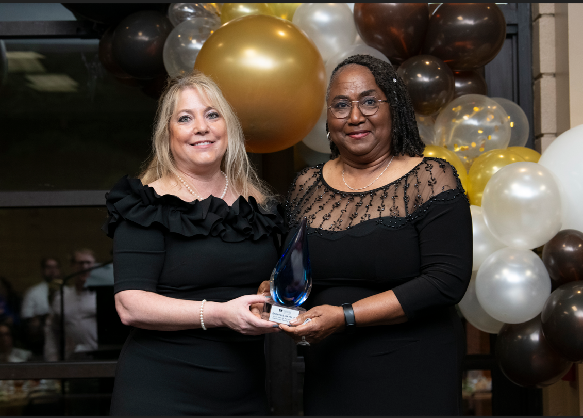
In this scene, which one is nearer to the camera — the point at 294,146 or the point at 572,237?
the point at 572,237

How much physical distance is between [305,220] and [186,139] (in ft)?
1.55

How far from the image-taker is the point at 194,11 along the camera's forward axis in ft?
8.33

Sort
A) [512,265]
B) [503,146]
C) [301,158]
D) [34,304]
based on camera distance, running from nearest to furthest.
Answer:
[512,265], [503,146], [301,158], [34,304]

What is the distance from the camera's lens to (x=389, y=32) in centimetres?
233

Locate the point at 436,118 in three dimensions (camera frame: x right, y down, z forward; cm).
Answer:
(68, -42, 245)

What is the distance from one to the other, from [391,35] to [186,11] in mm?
999

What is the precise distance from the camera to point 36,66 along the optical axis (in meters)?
3.30

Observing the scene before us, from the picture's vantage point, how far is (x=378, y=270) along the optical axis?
1510mm

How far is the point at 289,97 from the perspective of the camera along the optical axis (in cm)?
207

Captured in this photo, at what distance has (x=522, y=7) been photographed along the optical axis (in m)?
2.94

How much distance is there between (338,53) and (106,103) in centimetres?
164

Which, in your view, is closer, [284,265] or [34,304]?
[284,265]

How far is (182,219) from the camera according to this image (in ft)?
4.98

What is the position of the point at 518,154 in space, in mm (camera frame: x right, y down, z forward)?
(970, -232, 2223)

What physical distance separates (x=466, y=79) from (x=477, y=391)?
1.75 m

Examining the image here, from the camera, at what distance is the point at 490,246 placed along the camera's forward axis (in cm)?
213

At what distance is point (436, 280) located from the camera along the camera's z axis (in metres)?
1.46

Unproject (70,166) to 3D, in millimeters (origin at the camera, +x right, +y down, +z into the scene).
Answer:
(-1393, -268, 3281)

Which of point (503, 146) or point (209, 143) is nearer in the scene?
point (209, 143)

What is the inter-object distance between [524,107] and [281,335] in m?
1.88

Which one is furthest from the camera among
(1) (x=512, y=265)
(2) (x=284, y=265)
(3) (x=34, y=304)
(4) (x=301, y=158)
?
(3) (x=34, y=304)

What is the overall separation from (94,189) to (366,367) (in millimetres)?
2188
